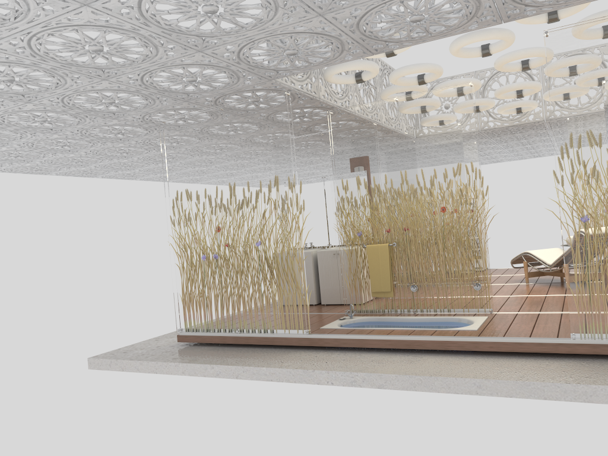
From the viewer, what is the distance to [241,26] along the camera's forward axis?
425 centimetres

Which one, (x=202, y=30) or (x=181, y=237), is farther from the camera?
(x=181, y=237)

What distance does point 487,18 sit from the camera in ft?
15.0

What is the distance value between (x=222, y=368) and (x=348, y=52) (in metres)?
3.35

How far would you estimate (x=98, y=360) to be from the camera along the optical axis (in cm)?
611

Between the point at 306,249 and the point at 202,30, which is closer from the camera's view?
the point at 202,30

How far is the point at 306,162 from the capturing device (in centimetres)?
832

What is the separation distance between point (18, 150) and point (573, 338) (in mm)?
8270

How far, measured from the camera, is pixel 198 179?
20.3 feet

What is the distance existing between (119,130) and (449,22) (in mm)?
5008

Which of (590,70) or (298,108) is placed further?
(298,108)

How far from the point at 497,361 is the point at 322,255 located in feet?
11.3

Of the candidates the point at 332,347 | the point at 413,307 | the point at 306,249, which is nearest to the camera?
the point at 332,347

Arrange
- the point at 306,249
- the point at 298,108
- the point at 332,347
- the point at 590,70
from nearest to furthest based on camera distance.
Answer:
the point at 590,70
the point at 332,347
the point at 298,108
the point at 306,249

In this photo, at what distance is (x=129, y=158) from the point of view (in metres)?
10.2

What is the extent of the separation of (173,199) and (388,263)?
270 cm

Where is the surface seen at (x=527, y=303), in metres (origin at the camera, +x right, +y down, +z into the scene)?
(2.70, 0.91, 6.37)

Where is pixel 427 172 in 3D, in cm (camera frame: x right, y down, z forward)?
(145, -65, 617)

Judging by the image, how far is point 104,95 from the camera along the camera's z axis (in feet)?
19.2

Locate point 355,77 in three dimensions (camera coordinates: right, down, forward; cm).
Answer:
(67, -198, 691)

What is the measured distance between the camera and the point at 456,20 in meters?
4.56

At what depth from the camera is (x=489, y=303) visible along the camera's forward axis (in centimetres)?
590

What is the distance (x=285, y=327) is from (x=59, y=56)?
11.2 ft
